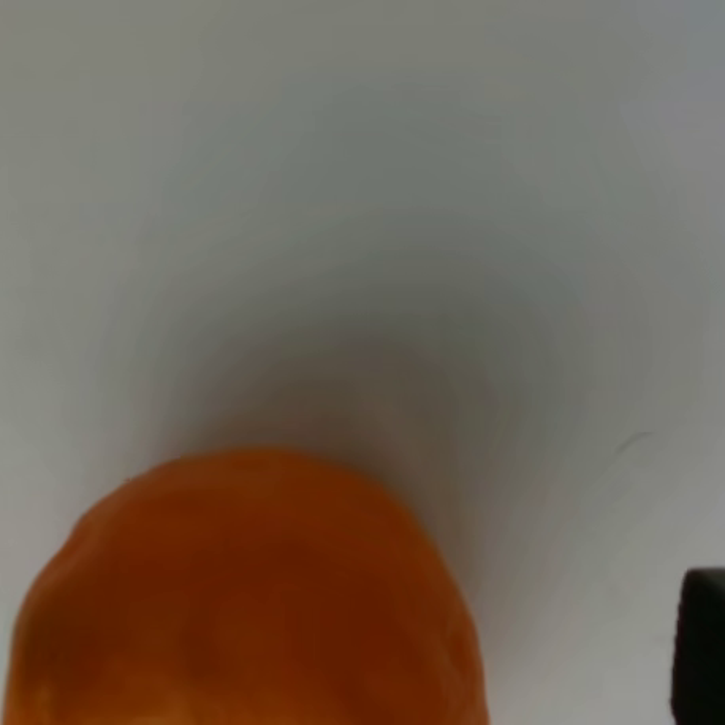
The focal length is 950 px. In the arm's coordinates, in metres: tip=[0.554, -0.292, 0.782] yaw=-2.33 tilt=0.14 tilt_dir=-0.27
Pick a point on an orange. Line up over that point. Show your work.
Orange: at (241, 618)
Going straight down, the gripper lands at: (316, 631)
Error right in the image ≈ -0.009 m
Error up in the image ≈ 0.002 m
Image right, in the arm's axes = (cos(yaw), sin(yaw)) = (cos(-2.33), sin(-2.33)) = (-0.688, -0.725)
Image up, in the arm's axes = (-sin(yaw), cos(yaw)) = (0.725, -0.688)
Move = error right * image right + error up * image up = -0.009 * (-0.688, -0.725) + 0.002 * (0.725, -0.688) = (0.008, 0.005) m
Goal = tip + move = (0.554, -0.292) + (0.008, 0.005) = (0.562, -0.287) m
Distance to move = sqrt(0.008^2 + 0.005^2) = 0.009 m
Already lined up (within 0.02 m)? 0.009 < 0.02, so yes
